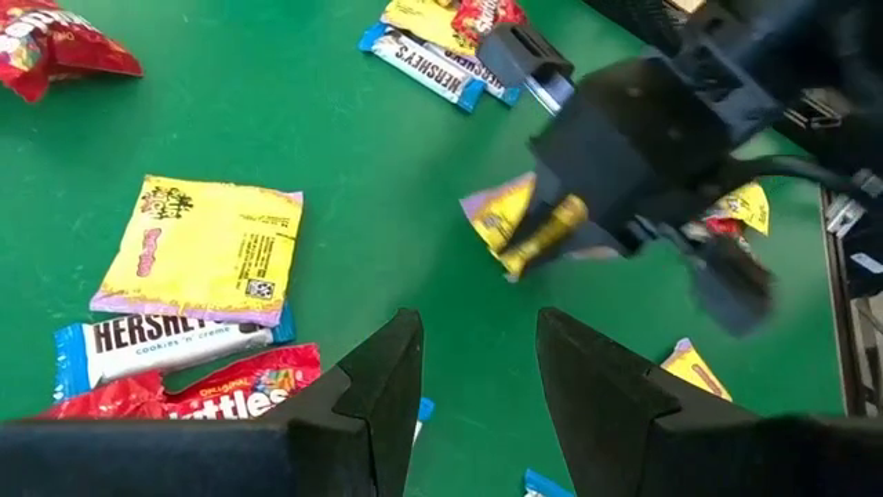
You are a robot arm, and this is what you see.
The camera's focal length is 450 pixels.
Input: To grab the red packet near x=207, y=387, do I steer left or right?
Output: left
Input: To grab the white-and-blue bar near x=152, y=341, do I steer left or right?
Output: left
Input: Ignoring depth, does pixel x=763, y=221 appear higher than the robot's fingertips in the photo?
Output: yes
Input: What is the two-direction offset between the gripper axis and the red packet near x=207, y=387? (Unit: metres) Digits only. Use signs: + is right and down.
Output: [-0.113, 0.066]
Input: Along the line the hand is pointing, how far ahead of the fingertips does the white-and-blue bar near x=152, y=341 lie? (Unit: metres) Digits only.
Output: 0.072
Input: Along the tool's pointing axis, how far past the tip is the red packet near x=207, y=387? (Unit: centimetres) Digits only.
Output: 6.5
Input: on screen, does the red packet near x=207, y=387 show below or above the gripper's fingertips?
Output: below
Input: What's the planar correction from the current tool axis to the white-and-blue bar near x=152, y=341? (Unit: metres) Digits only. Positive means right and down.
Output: [-0.138, 0.047]
